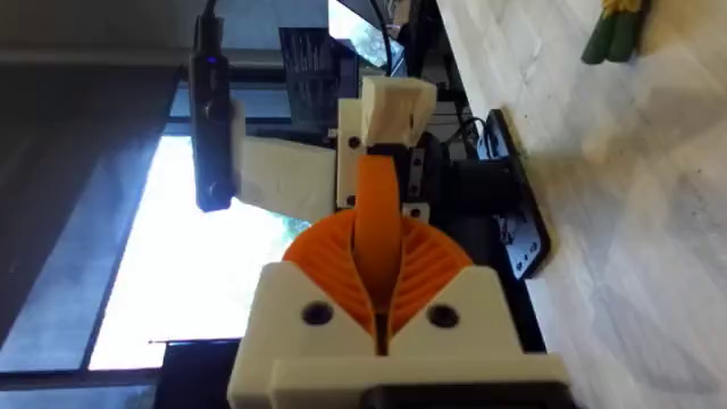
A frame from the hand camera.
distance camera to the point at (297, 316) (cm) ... 11
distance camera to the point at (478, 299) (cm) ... 12
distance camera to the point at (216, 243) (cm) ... 312
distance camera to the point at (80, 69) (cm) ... 402
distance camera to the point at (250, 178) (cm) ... 34
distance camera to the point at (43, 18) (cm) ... 368
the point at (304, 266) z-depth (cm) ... 13
